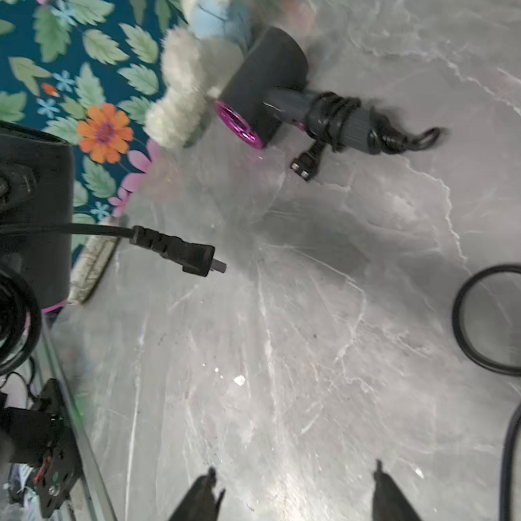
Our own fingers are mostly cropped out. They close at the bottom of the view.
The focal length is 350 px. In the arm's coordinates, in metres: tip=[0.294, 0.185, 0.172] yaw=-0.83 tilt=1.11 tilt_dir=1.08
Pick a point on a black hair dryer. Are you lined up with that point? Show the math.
Black hair dryer: pixel (264, 97)
Going straight down, the gripper lands at: (431, 509)
Offset right in the picture: about -0.092 m
Offset up in the picture: about 0.387 m
Picture right, in the arm's axes = (cos(yaw), sin(yaw)) = (cos(-0.83), sin(-0.83)) = (0.675, -0.738)
Picture up, in the arm's axes = (-sin(yaw), cos(yaw)) = (0.738, 0.675)
Move = offset right * picture right + offset up * picture up = -0.092 * (0.675, -0.738) + 0.387 * (0.738, 0.675) = (0.224, 0.329) m
New position = tip + move = (0.294, 0.185) + (0.224, 0.329) = (0.518, 0.514) m
Length of the move = sqrt(0.224^2 + 0.329^2) = 0.398 m
Lined up (within 0.02 m)? 0.398 >= 0.02, so no
